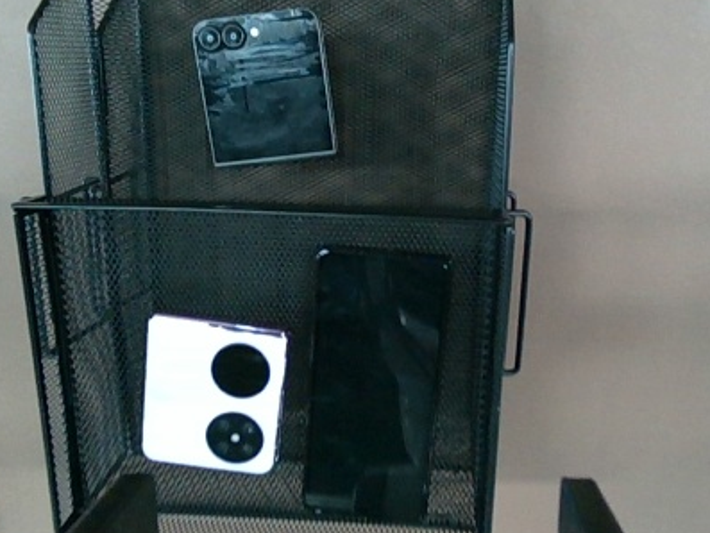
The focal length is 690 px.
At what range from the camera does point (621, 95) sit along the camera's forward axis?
447mm

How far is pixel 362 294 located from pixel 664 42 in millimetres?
267

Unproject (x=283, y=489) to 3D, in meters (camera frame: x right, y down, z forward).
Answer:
(-0.044, 0.139, 0.441)

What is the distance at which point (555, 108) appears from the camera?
0.455 m

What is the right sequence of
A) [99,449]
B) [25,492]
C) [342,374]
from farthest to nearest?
1. [25,492]
2. [99,449]
3. [342,374]

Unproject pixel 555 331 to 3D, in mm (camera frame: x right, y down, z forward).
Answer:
(147, 48, 498)

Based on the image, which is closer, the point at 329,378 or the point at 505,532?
the point at 329,378

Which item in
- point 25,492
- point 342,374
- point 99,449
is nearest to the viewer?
point 342,374

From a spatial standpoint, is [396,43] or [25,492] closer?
[396,43]

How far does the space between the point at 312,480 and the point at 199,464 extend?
0.063 metres

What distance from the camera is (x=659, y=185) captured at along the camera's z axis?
0.460m

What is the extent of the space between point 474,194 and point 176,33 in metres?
0.229

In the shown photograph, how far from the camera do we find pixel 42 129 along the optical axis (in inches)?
14.42

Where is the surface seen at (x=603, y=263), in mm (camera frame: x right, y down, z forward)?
(177, -2, 480)

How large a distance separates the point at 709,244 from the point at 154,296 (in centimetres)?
39.8

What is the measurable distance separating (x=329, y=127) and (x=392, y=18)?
105 millimetres

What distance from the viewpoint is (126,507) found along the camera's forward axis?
5.49 inches

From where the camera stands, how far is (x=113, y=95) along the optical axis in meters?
0.442

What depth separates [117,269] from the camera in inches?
18.17

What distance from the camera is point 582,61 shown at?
0.444 metres

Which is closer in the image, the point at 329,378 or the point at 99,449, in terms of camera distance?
the point at 329,378

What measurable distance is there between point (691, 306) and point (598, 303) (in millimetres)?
67

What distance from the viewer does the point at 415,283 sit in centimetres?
35.9
